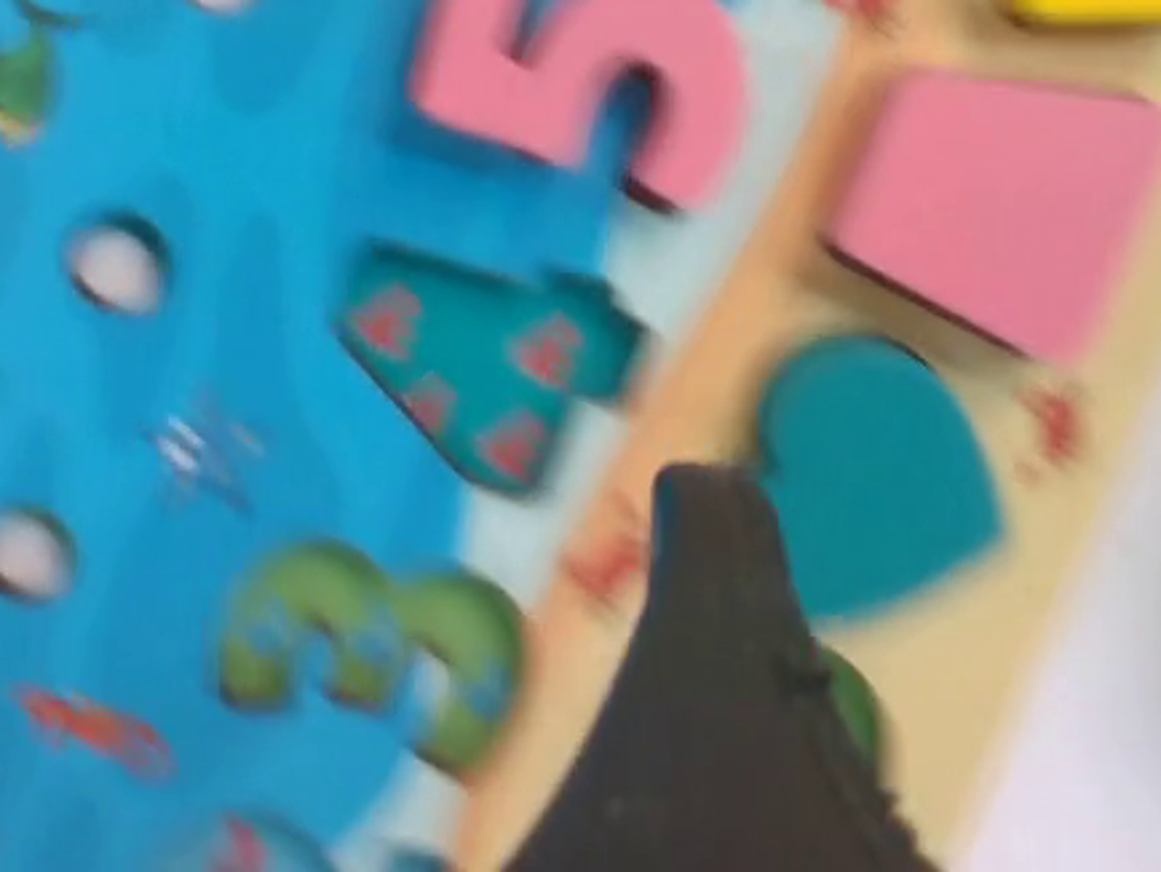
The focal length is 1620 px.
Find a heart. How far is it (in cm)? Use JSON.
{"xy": [876, 466], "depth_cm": 19.2}
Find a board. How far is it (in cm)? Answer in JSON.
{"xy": [49, 260], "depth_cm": 19.1}
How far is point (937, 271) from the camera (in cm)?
18.7
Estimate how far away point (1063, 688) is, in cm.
20.5
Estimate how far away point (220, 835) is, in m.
0.206
